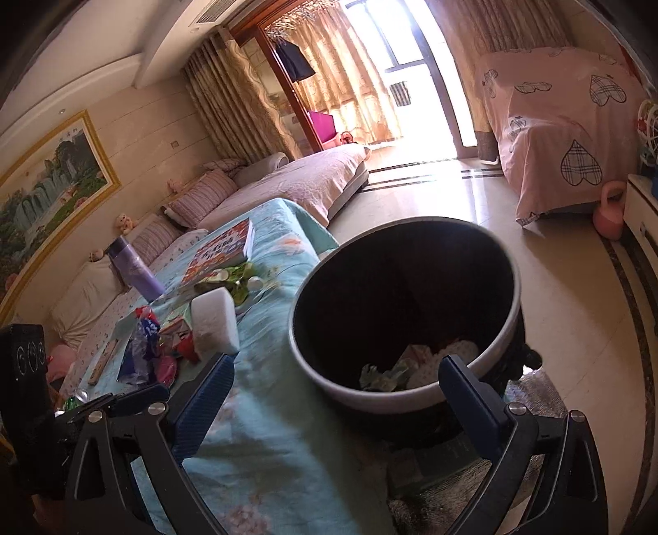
1. How far off is the point at (403, 228) from whoever took this picture? Use a full sentence.
The camera sees the point at (403, 228) at a depth of 0.27 metres.
2. What's the distance from my viewpoint to the point at (431, 124)? Use a full sentence.
The point at (431, 124) lies at roughly 2.51 metres from the camera.
3. depth of the point at (427, 194)
Use a full sentence.
From where the picture was taken, the point at (427, 194) is about 1.46 metres away.
4. In this image, is the point at (167, 379) over 0.2 metres away from the camera?
yep
